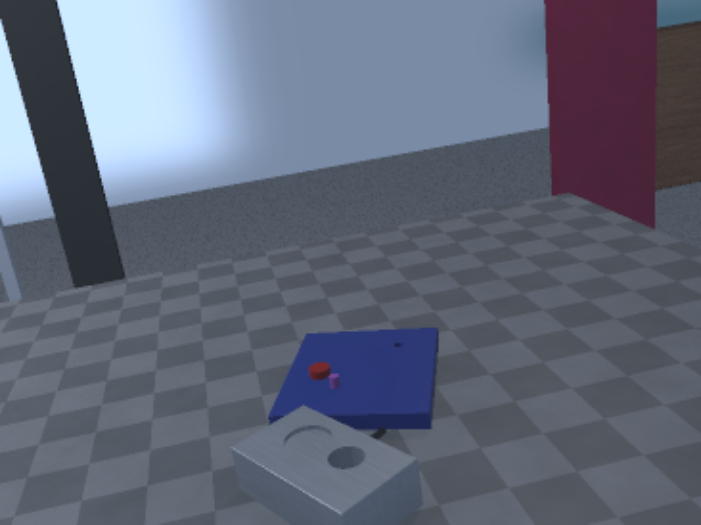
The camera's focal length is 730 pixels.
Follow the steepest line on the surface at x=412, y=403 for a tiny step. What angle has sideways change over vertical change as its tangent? 89°
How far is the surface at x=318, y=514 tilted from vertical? 1°
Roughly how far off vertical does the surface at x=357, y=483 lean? 90°
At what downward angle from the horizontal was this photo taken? 20°
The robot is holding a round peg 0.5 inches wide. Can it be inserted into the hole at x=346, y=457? yes
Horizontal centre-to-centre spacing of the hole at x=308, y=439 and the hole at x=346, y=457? 1.6 inches
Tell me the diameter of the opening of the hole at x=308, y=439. 1.4 inches
